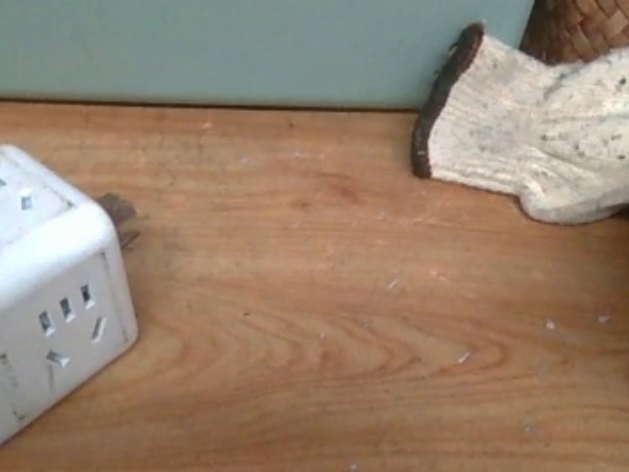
> How much distance separates the camera from the spot at pixel [284, 314]?
A: 23 centimetres B: 15 centimetres C: 36 centimetres
A: 23 centimetres
> The spot at pixel [508, 346] and the spot at pixel [323, 34]: how much farther off is the second one?
A: 9 centimetres B: 13 centimetres C: 6 centimetres D: 4 centimetres
C: 6 centimetres
> What's the camera's distance to the spot at pixel [278, 469]?
A: 19 centimetres B: 33 centimetres C: 11 centimetres
A: 19 centimetres
> need distance the spot at pixel [373, 123] to the spot at pixel [323, 34]
A: 3 centimetres B: 7 centimetres C: 11 centimetres D: 5 centimetres
D: 5 centimetres
